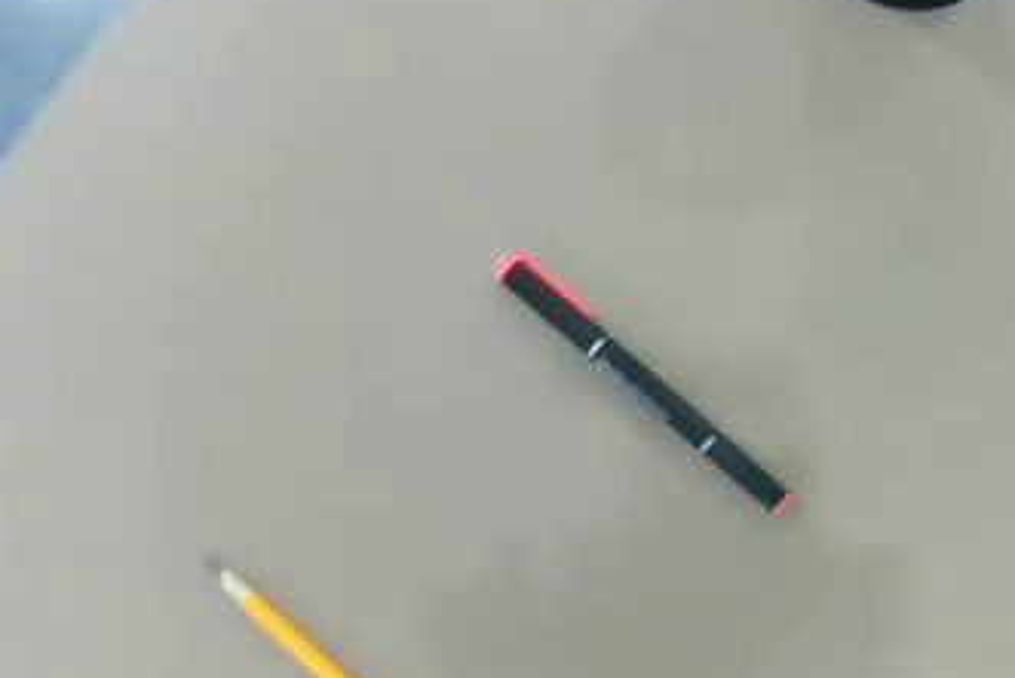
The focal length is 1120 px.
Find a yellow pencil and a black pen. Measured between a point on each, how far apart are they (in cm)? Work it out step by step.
Yellow pencil: pixel (274, 621), depth ≈ 40.5 cm
Black pen: pixel (519, 274), depth ≈ 39.9 cm
Difference across the image ≈ 16.0 cm
Depth difference = 40.5 − 39.9 = 0.6 cm
Distance = √(difference across the image² + depth difference²) = √(16.0² + 0.6²) = 16.0 cm
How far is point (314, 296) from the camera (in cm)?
41.4
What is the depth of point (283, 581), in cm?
41.1
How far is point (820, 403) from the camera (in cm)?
39.8
